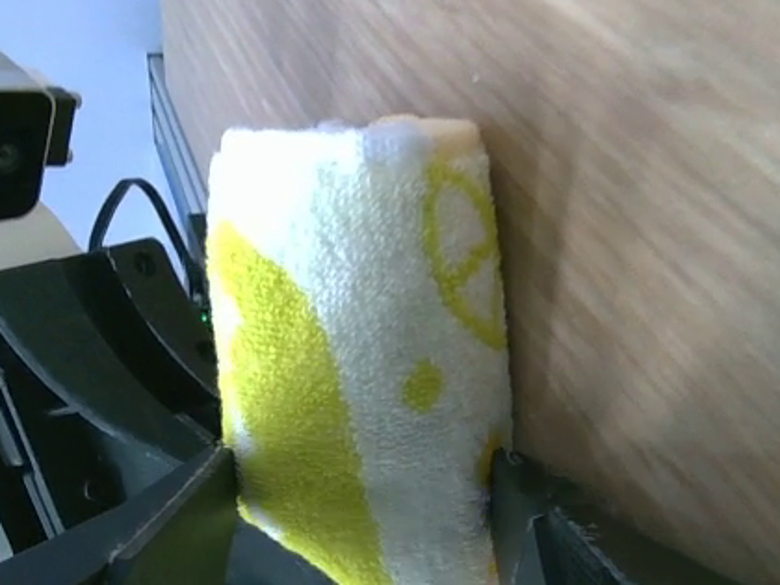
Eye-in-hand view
Question: How far off is the towel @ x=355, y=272 from the hand's fingertips? No need to be exact.
Answer: About 5 centimeters from the towel.

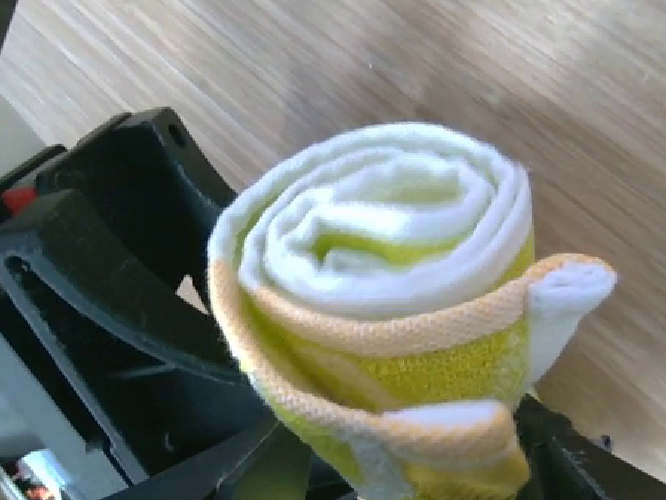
Question: How far off is the towel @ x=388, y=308 from the hand's fingertips? No need to be exact.
Answer: About 6 centimeters from the towel.

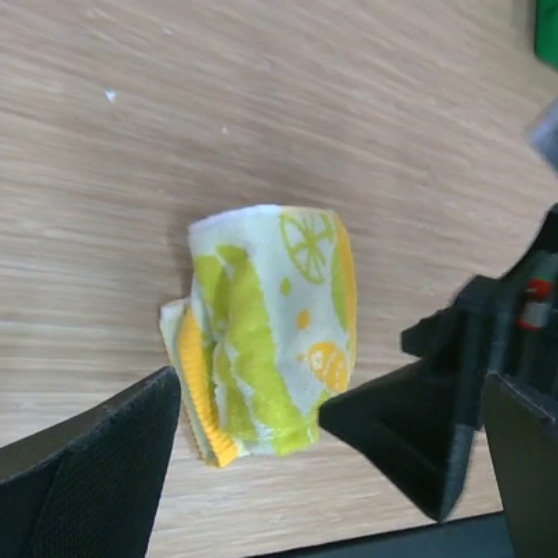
Question: How far off is the towel @ x=258, y=340 from the hand's fingertips? No need to be exact.
Answer: About 14 centimeters from the towel @ x=258, y=340.

